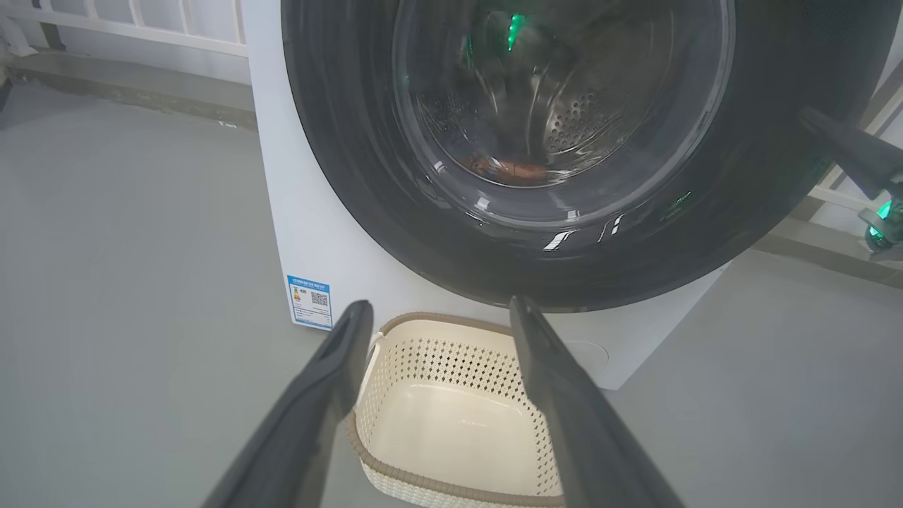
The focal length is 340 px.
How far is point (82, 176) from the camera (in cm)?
78.0
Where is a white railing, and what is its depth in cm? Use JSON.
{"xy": [183, 37], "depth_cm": 103.3}
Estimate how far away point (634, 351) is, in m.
0.51
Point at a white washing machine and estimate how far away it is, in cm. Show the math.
Location: (425, 76)
Endpoints: (269, 194), (803, 194)
Apparent span = 803 − 269 = 534 px
Actual span ≈ 55.2 cm
Distance from the camera = focal length × actual span / apparent span = 340 × 55.2 / 534 = 35.1 cm
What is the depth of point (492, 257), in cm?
40.4
